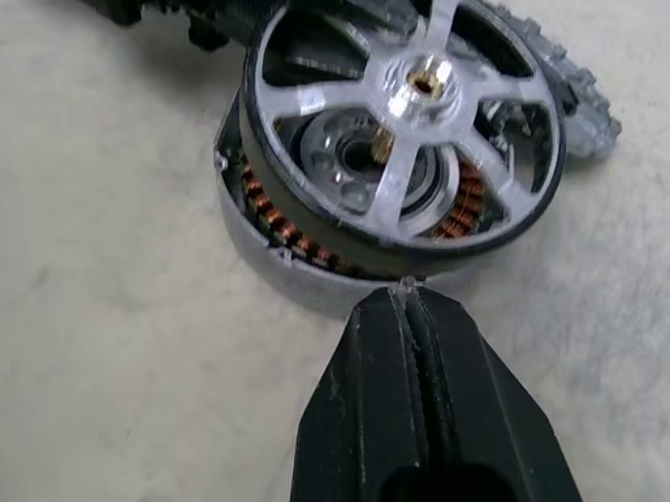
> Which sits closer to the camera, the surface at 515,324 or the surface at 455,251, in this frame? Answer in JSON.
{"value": "surface at 455,251"}
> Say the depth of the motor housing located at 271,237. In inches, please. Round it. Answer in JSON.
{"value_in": 5}
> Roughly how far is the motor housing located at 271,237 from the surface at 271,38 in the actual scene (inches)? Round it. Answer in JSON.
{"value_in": 2}
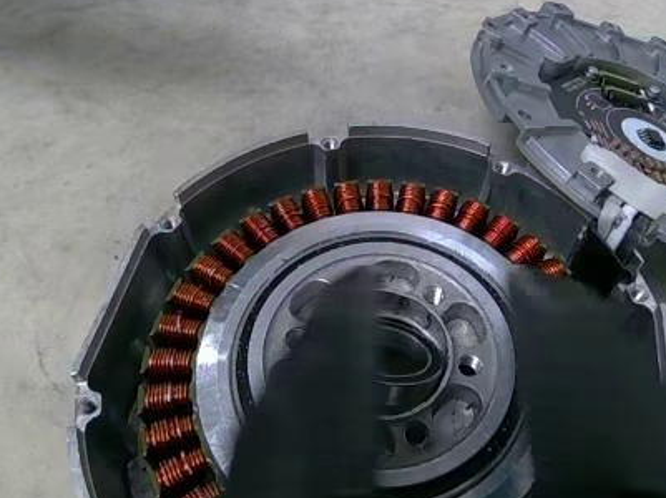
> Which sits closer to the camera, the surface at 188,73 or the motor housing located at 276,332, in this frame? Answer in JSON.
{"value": "motor housing located at 276,332"}
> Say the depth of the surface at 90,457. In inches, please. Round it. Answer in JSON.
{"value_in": 4}
